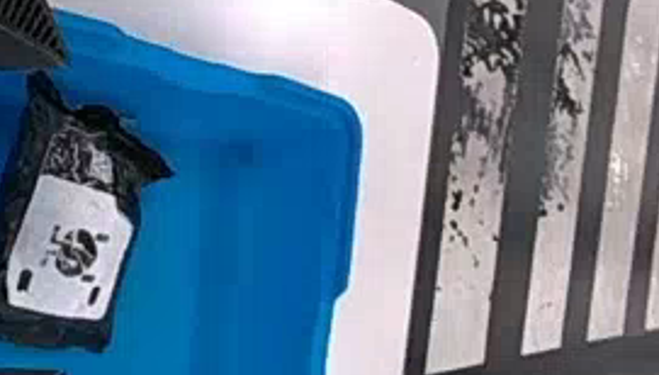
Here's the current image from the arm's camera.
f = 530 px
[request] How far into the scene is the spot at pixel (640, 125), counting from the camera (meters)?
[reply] Looks like 3.279 meters.
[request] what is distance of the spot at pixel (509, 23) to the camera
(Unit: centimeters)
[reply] About 215.6 centimeters from the camera.
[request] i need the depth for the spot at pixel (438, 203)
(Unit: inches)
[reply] It's 74.4 inches away.
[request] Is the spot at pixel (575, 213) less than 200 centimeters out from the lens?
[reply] No.
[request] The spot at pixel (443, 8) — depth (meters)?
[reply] The depth is 1.830 meters.
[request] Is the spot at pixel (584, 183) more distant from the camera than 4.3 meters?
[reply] No.
